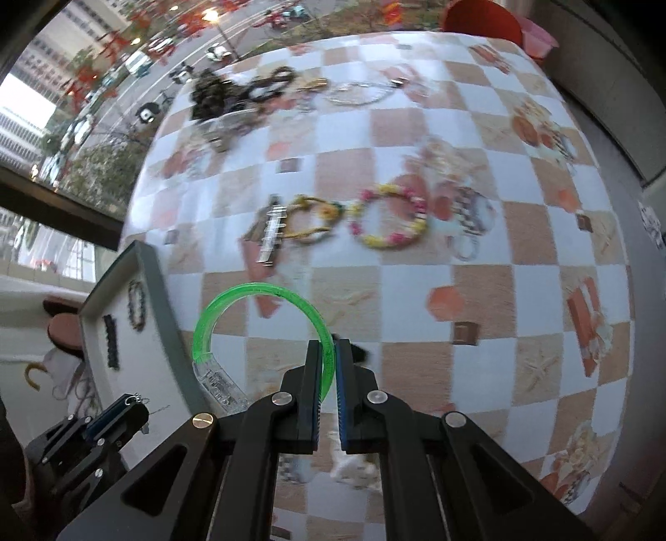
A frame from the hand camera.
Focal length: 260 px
**Question:** In terms of depth, which comes first from the camera: pixel column 312, row 345 or pixel column 259, row 274?
**Answer:** pixel column 312, row 345

**Question:** In terms of depth, which comes first from the camera: pixel column 371, row 348 or pixel column 232, row 426?
**Answer:** pixel column 232, row 426

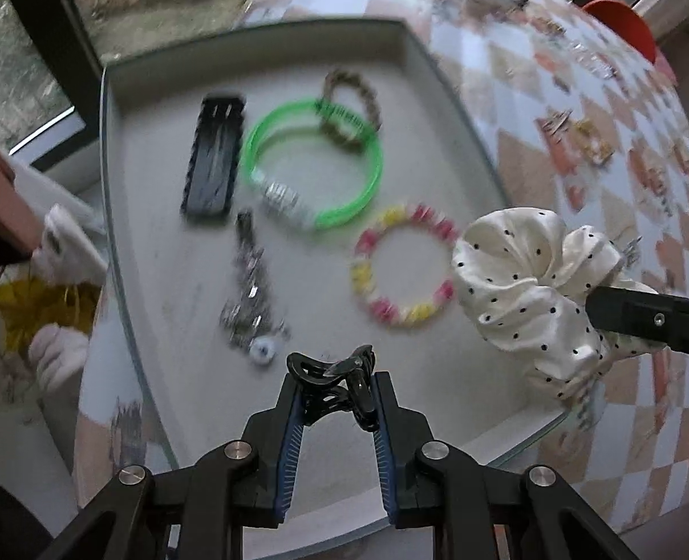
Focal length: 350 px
**Question:** In terms of depth, which comes first from the camera: pixel column 460, row 478 or pixel column 136, row 87?
**Answer:** pixel column 460, row 478

**Question:** In terms of depth, which comes first from the camera: pixel column 287, row 498 or pixel column 341, row 226?
**Answer:** pixel column 287, row 498

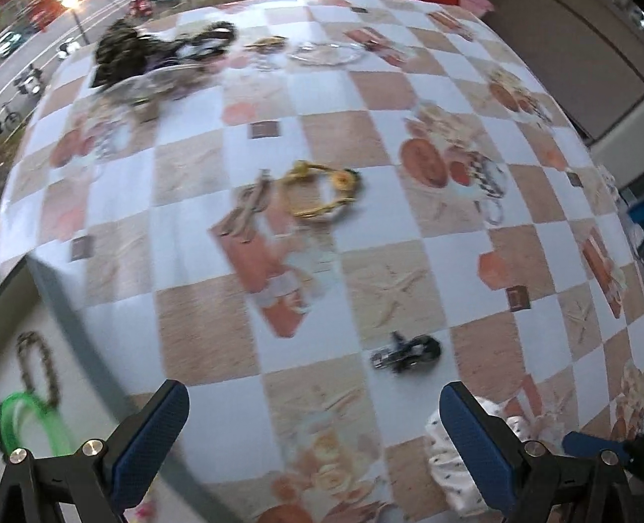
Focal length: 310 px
**Question:** In terms of depth, which comes first from the camera: pixel column 423, row 45 or pixel column 359, row 108?
**Answer:** pixel column 359, row 108

**Question:** In terms of depth, which comes first from the camera: pixel column 533, row 184 or pixel column 162, row 348?
**Answer:** pixel column 162, row 348

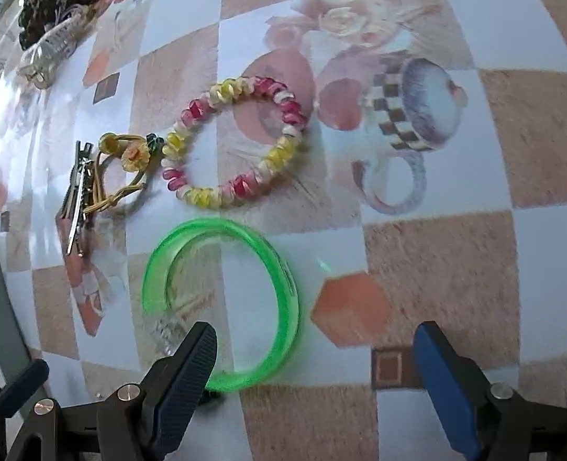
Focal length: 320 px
**Question:** In terms of depth, which comes first from the camera: pixel column 192, row 139 or pixel column 375, row 220?
**Answer:** pixel column 375, row 220

**Question:** In terms of depth, which comes first from the camera: pixel column 366, row 80 or pixel column 174, row 109?
**Answer:** pixel column 366, row 80

